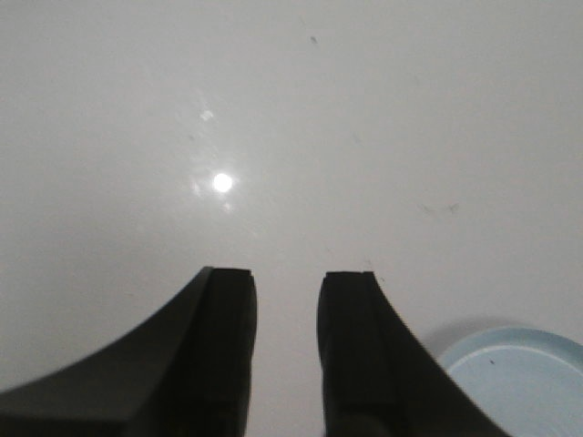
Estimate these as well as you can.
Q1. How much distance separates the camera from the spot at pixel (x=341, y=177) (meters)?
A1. Depth: 0.421 m.

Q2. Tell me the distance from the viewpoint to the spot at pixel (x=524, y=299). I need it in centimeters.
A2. 37.1 cm from the camera.

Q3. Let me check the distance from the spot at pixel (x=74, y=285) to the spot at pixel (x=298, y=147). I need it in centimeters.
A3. Around 24.3 cm, point to point.

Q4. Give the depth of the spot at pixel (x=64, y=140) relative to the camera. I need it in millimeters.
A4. That's 461 mm.

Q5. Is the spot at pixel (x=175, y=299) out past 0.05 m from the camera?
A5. yes

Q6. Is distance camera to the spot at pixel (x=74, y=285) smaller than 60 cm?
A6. yes

